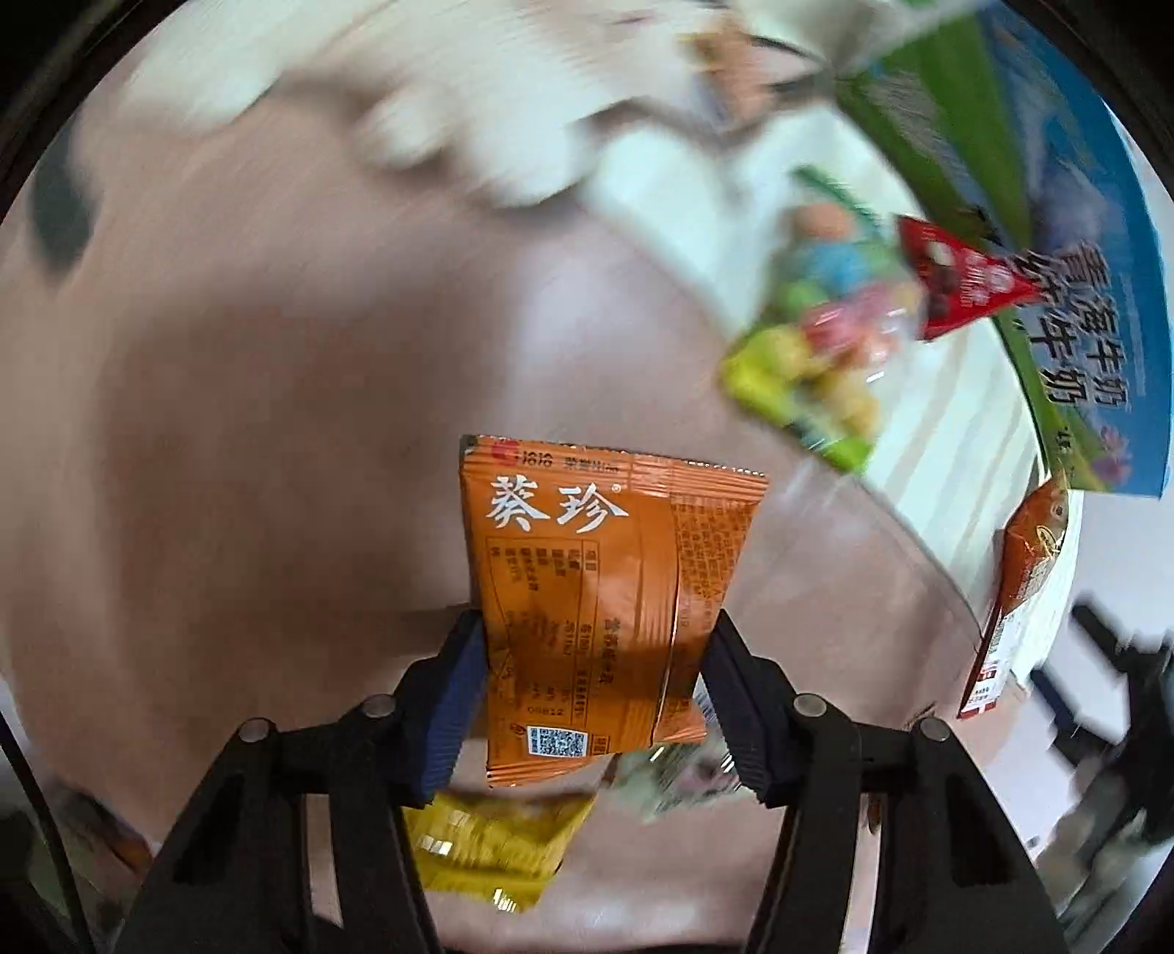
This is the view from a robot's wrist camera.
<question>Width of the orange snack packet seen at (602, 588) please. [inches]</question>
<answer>2.3 in or so.</answer>
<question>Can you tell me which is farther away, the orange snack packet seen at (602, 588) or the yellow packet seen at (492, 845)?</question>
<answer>Farther: the yellow packet</answer>
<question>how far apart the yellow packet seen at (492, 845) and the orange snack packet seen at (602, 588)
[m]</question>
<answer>0.142 m or so.</answer>
